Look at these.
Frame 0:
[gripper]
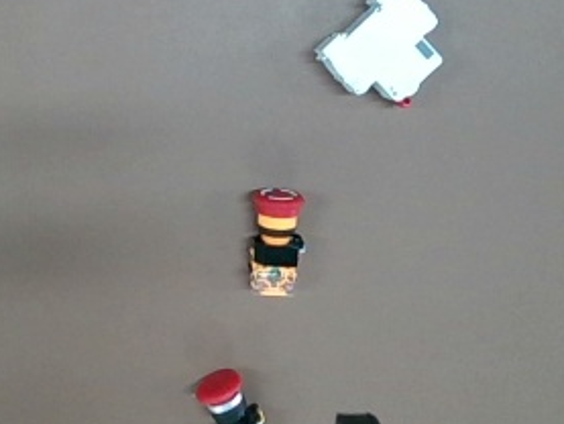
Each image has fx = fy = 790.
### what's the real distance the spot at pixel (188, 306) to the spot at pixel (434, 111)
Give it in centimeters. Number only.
24.3

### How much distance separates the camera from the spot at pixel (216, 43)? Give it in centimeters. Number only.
58.6

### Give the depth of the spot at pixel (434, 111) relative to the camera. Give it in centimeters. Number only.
62.1

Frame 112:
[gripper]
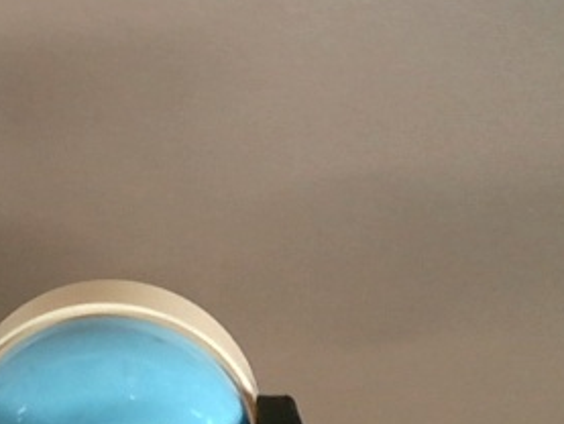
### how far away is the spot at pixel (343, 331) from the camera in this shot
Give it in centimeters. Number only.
29.7

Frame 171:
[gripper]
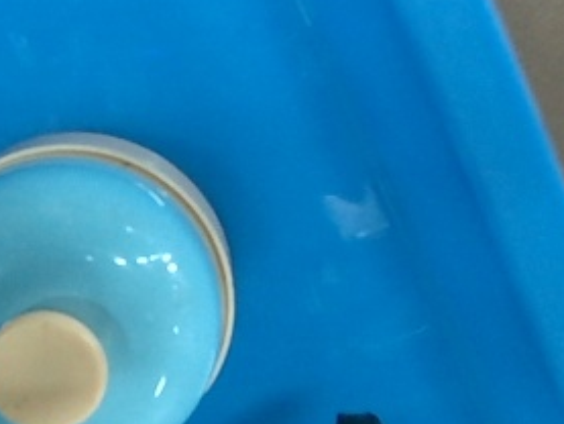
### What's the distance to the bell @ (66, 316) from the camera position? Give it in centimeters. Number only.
12.6

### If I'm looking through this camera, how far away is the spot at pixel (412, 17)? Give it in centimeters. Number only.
12.7

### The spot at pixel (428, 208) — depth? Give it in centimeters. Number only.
15.9

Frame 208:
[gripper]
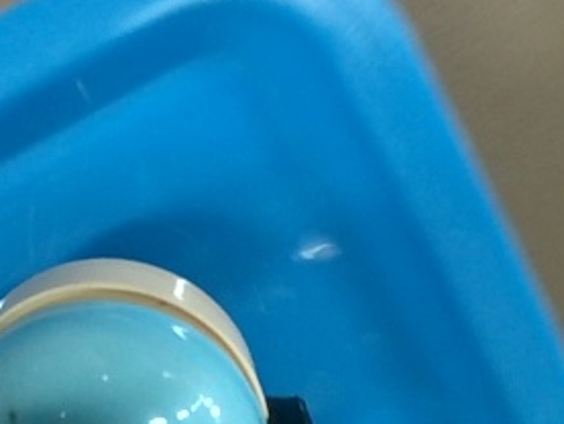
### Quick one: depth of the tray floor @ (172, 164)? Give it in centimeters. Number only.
16.8

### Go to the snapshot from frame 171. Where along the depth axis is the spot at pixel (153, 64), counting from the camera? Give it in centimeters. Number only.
15.4

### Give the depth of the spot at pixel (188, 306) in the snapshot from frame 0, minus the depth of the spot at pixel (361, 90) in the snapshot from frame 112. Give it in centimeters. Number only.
35.5

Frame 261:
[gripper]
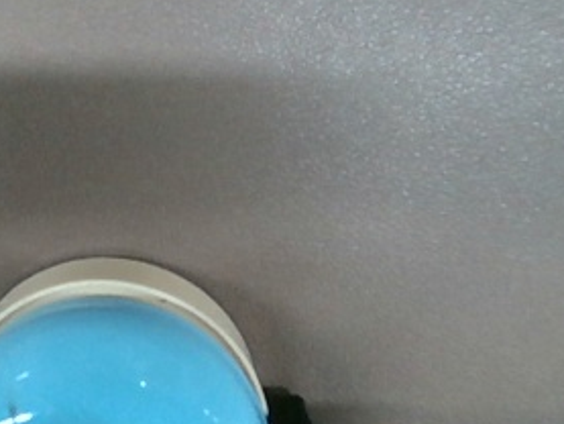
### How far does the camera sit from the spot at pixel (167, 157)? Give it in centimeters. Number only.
14.8

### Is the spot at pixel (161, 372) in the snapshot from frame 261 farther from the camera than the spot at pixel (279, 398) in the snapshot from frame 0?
No

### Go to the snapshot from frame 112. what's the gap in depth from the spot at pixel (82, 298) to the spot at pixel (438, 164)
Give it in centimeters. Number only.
13.4

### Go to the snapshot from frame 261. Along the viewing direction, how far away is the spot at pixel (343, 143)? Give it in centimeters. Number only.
15.1

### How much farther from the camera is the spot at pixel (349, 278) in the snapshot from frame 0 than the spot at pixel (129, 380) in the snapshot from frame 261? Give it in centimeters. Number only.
51.6

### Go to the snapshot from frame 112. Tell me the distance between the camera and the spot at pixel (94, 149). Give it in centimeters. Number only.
26.2

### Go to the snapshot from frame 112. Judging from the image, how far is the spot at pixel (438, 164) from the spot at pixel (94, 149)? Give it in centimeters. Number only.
11.9

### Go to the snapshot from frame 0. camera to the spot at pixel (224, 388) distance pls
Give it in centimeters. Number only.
61.9

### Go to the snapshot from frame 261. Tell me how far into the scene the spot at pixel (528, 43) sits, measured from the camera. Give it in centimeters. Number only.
15.1

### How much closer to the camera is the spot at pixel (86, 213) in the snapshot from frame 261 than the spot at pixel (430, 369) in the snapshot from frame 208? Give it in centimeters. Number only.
3.4

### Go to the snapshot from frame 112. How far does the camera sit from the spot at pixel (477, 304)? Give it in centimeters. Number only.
30.4

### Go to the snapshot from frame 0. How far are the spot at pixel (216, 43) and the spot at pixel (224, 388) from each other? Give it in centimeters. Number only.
26.3

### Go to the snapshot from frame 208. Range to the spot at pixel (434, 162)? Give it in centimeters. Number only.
14.3

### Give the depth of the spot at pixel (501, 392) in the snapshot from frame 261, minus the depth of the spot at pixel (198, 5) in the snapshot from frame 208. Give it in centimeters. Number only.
2.6

